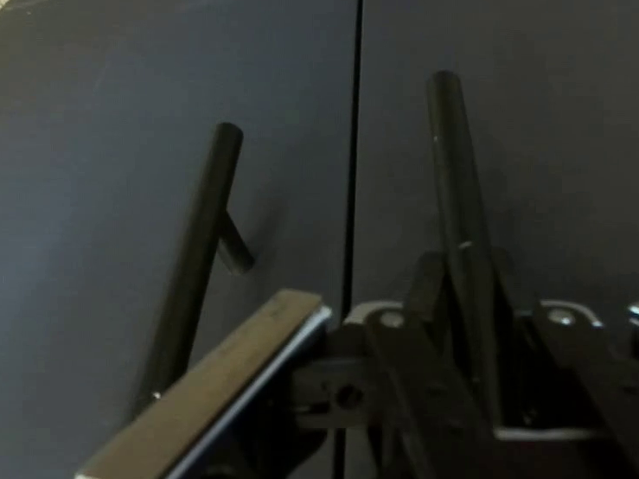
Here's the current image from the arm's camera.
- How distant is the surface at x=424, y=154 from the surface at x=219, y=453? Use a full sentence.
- The 3D distance between the surface at x=219, y=453 and the surface at x=424, y=154 comes to 177mm.
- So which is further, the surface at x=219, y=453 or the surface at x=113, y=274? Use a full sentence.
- Measured from the camera, the farther of the surface at x=219, y=453 and the surface at x=113, y=274 is the surface at x=113, y=274.
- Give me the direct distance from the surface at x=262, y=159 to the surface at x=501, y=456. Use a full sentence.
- Going straight from the surface at x=262, y=159 to the surface at x=501, y=456 covers 210mm.
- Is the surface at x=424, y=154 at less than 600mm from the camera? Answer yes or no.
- yes
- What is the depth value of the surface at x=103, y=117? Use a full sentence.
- In this image, the depth of the surface at x=103, y=117 is roughly 351mm.
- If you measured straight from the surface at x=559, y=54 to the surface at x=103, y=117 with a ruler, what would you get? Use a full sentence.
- Going straight from the surface at x=559, y=54 to the surface at x=103, y=117 covers 237mm.
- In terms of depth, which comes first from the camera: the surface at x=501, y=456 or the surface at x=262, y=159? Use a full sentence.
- From the camera's viewpoint, the closer of the surface at x=501, y=456 and the surface at x=262, y=159 is the surface at x=501, y=456.
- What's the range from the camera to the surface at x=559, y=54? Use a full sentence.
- In this image, the depth of the surface at x=559, y=54 is roughly 269mm.
